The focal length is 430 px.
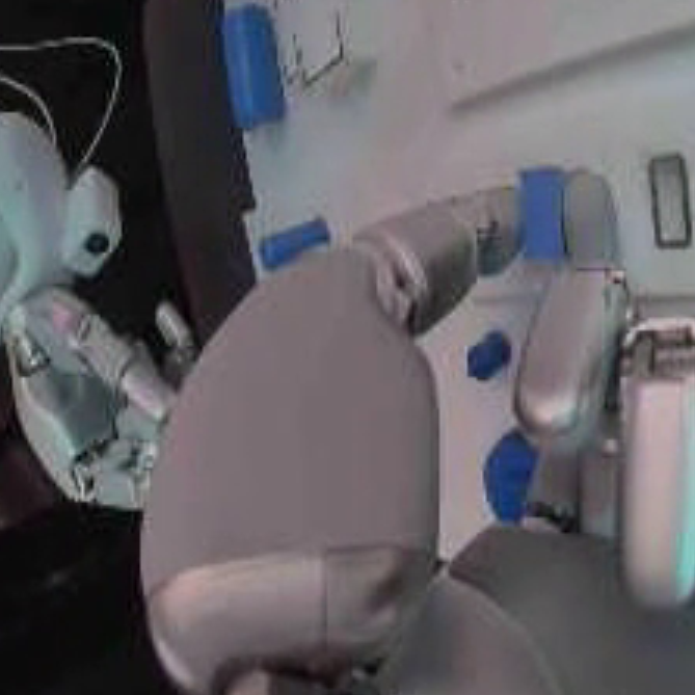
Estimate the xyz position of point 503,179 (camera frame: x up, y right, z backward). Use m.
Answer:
(0.050, 0.055, -0.144)

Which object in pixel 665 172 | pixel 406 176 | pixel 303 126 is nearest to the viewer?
pixel 665 172

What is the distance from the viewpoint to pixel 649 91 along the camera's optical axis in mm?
92

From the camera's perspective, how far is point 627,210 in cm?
10.7

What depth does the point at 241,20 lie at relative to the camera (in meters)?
0.240

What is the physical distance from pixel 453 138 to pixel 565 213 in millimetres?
64

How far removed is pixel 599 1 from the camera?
9.4 centimetres

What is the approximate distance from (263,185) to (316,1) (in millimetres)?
137

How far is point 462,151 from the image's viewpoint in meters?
0.157

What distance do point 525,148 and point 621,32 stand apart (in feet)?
0.157

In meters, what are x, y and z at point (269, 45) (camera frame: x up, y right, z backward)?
(0.146, -0.058, -0.246)

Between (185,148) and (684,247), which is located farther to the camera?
(185,148)

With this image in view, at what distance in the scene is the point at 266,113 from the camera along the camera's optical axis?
0.256 m

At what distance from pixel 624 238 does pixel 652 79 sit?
1.65 inches

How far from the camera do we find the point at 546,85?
4.74 inches

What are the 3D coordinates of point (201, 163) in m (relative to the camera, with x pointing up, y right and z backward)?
(0.144, -0.160, -0.430)

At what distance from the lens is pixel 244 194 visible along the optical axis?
0.354m

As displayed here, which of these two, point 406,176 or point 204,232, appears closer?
point 406,176

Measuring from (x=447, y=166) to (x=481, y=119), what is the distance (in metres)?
0.023

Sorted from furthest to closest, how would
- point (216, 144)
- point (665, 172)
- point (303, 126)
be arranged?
point (216, 144), point (303, 126), point (665, 172)

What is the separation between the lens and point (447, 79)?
0.491 ft

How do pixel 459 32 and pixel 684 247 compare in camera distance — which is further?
pixel 459 32

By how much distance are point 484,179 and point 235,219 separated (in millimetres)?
284
